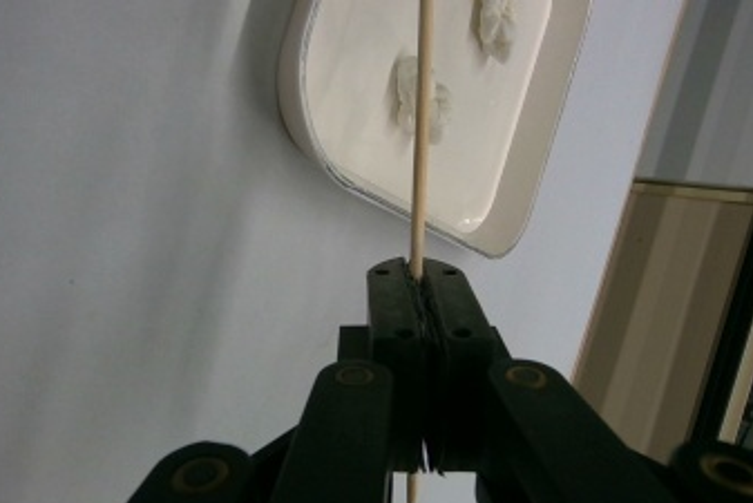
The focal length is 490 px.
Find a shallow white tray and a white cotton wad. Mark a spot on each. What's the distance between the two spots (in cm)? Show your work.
Shallow white tray: at (349, 36), depth ≈ 14.4 cm
White cotton wad: at (490, 23), depth ≈ 18.3 cm
Gap across the image ≈ 5.7 cm
Depth gap = 18.3 − 14.4 = 3.9 cm
Straight-line distance = √(gap across the image² + depth gap²) = √(5.7² + 3.9²) = 6.9 cm
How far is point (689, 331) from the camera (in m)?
0.99
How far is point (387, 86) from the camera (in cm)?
16.0
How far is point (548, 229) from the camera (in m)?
0.30
